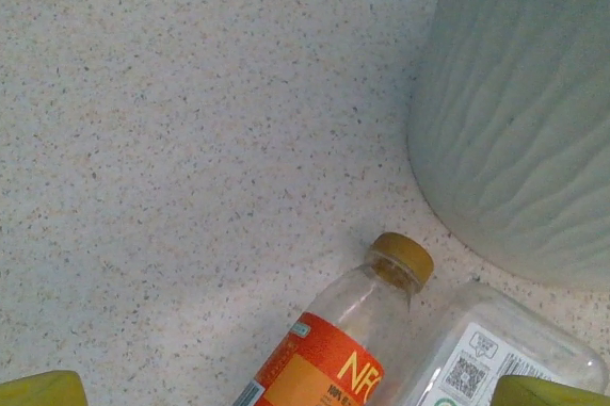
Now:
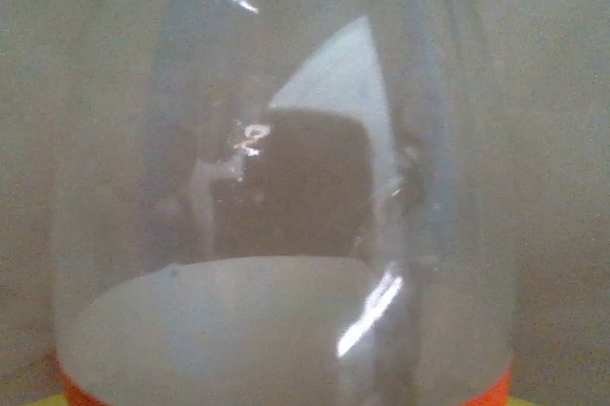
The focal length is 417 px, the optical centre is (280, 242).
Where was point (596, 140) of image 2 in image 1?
out of view
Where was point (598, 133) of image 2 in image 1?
out of view
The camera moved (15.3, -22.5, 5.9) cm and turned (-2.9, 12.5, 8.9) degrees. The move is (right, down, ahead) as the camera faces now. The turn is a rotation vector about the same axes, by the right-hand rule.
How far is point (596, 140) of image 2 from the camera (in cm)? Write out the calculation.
Same point in image 1: out of view, so can't triangulate
Depth ~ 33.1 cm
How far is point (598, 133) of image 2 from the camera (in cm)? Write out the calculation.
Same point in image 1: out of view, so can't triangulate
Depth ~ 33.3 cm
